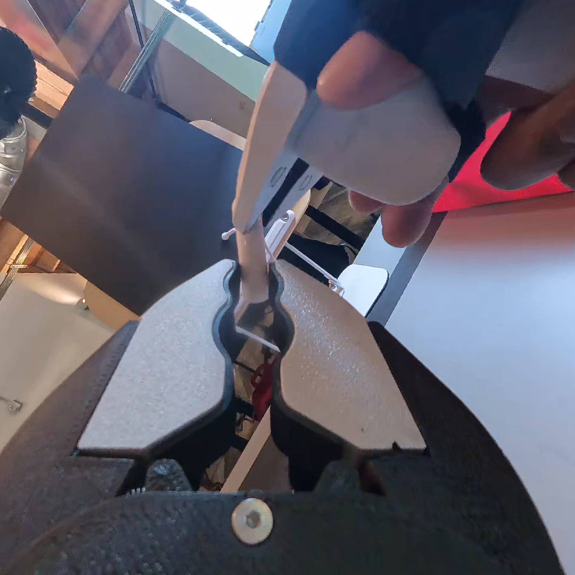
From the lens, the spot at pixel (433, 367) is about 0.318 metres away.
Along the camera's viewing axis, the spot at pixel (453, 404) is 0.076 metres out.
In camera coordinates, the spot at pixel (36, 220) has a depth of 0.525 metres.
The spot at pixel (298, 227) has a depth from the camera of 4.179 metres.
